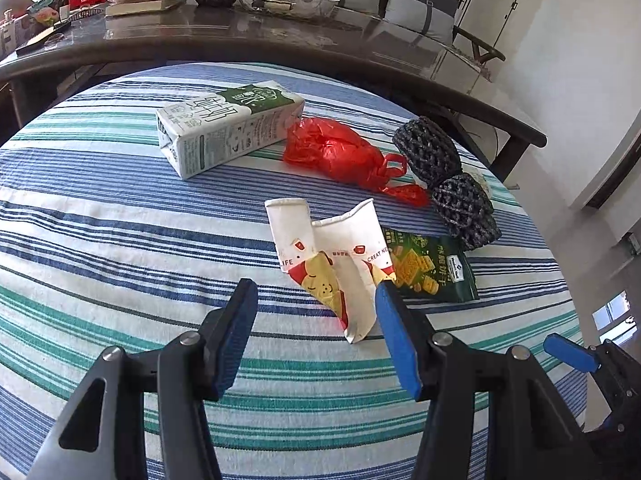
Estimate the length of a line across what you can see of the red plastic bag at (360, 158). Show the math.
Real span ≈ 3.6 cm
Edge pixels: (351, 183), (367, 141)
Apparent span = √((367 − 351)² + (183 − 141)²) = 45 px
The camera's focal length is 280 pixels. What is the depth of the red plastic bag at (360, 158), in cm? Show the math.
Depth = focal length × real span / apparent span = 280 × 3.6 / 45 = 22.4 cm
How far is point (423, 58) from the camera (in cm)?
54.8
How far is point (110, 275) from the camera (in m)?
0.124
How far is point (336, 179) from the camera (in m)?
0.217
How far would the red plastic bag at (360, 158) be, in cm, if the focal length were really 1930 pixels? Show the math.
Depth = focal length × real span / apparent span = 1930 × 3.6 / 45 = 154.4 cm
